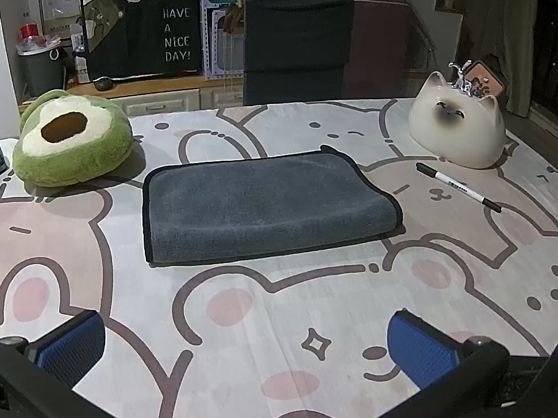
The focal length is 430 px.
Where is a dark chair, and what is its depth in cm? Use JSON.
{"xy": [296, 49], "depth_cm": 130.8}
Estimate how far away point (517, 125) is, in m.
2.454
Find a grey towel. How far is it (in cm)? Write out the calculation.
Location: (268, 204)
Edge pixels: (141, 221), (382, 190)
Apparent size = sqrt((382 - 141)**2 + (221 - 190)**2) = 243 px
Physical size ~ 29.6 cm
Depth = focal length * physical size / apparent size = 430 * 29.6 / 243 = 52.4 cm
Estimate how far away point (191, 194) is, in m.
0.532
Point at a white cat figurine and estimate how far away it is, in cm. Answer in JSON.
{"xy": [457, 129], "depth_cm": 59.4}
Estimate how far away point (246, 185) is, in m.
0.552
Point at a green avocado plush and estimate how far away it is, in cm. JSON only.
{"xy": [72, 146], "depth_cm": 51.2}
